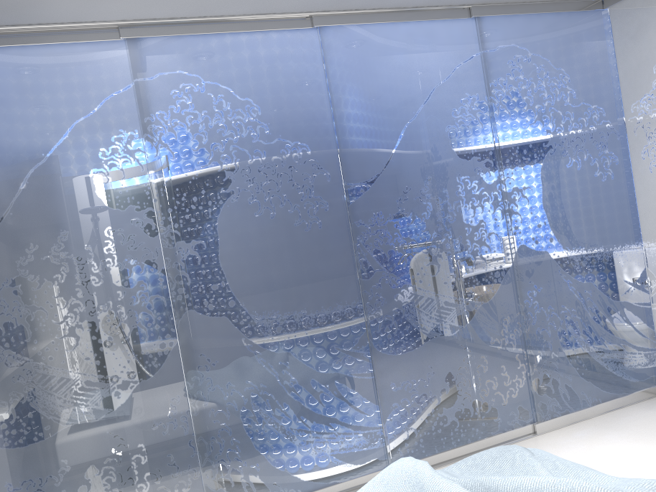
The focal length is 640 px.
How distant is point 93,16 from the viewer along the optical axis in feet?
10.2

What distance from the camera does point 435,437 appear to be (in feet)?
12.6

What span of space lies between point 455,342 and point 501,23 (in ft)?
6.67

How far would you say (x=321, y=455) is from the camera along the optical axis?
362 centimetres

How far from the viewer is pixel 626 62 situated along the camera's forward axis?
14.0ft

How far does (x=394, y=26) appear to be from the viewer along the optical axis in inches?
151

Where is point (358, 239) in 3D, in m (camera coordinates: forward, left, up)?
(3.71, -0.18, 0.04)

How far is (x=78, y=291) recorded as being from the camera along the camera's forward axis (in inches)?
127

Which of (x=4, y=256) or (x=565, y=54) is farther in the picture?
(x=565, y=54)

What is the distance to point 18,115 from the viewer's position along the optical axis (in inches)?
123

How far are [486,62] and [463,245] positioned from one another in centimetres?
116

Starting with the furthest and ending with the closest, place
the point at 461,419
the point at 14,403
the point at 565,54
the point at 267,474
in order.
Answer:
the point at 565,54
the point at 461,419
the point at 267,474
the point at 14,403

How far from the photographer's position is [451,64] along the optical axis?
3.95 metres

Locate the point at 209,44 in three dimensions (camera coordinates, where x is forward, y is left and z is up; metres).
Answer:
(3.45, 0.64, 1.09)

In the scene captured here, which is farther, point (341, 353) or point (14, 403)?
point (341, 353)

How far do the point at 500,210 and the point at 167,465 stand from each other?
2482mm

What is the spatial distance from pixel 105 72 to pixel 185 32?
0.48 meters

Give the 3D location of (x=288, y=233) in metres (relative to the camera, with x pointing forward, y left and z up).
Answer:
(3.59, 0.22, 0.07)

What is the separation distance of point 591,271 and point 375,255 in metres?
1.57

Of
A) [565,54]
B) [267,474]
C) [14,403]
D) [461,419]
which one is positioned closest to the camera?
[14,403]

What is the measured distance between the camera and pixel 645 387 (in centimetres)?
441

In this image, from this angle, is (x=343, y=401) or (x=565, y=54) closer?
(x=343, y=401)

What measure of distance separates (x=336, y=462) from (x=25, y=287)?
1932 mm
